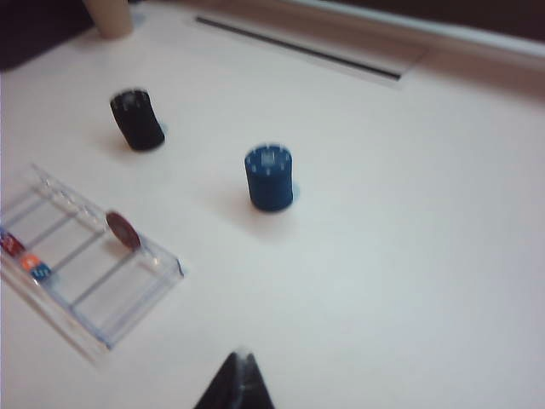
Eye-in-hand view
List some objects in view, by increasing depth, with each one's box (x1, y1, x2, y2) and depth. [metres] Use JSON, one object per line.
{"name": "small blue poker chip", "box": [30, 262, 52, 281], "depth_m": 0.306}
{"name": "blue poker chip stack", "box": [244, 145, 293, 211], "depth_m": 0.311}
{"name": "orange poker chip", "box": [20, 253, 42, 272], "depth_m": 0.312}
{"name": "brown poker chip", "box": [106, 211, 141, 250], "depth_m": 0.318}
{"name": "clear plastic chip tray", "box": [0, 166, 184, 356], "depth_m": 0.334}
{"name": "tan cup", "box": [83, 0, 133, 39], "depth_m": 0.593}

